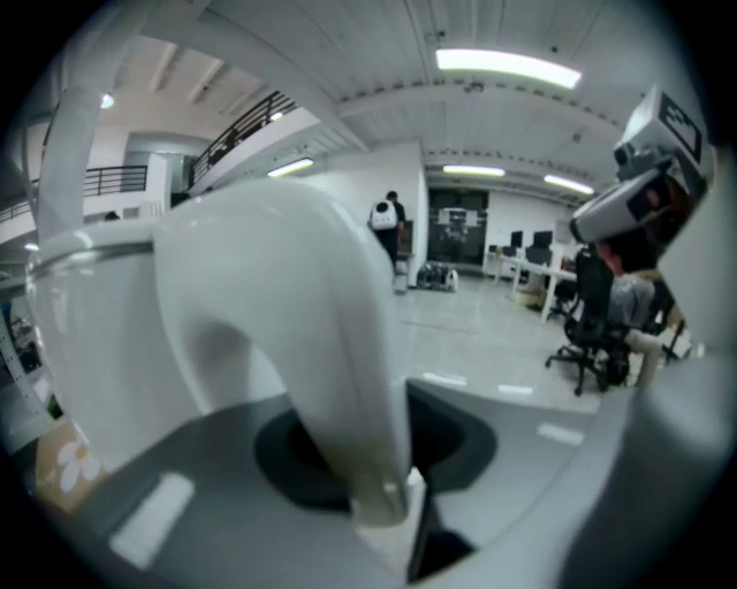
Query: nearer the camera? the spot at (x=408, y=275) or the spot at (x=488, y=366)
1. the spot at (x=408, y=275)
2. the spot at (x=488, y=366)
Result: 2. the spot at (x=488, y=366)
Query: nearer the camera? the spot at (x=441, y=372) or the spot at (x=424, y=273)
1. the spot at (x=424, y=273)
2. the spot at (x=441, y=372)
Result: 2. the spot at (x=441, y=372)
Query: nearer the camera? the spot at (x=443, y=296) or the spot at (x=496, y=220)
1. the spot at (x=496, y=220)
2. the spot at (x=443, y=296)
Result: 2. the spot at (x=443, y=296)
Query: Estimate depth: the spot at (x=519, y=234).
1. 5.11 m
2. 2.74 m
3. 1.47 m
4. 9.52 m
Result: 2. 2.74 m
